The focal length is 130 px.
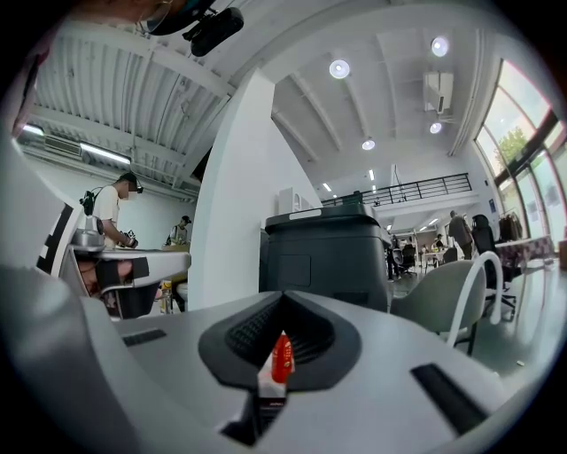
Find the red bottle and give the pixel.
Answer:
[281, 358]

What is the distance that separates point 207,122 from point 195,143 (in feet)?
1.457

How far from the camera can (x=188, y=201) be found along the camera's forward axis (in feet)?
10.690

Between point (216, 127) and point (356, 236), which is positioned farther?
point (216, 127)

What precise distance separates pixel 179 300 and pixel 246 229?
1.660 metres

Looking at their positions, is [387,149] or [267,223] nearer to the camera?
[267,223]

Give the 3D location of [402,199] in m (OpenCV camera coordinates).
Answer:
(4.494, -0.994, 4.033)

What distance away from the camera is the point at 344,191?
18.016 feet

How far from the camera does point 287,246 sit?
0.561 metres

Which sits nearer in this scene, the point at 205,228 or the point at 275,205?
the point at 205,228

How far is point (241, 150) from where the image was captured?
0.542 m

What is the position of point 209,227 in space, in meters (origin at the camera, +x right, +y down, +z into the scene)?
(-0.243, 0.007, 0.404)

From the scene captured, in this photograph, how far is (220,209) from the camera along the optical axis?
44.2 cm

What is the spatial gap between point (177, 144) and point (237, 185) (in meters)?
2.368

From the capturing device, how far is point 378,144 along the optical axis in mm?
4079

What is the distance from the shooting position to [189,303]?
43.2cm

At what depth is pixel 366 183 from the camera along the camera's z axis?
487.5 cm

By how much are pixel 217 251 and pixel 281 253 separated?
0.265 metres
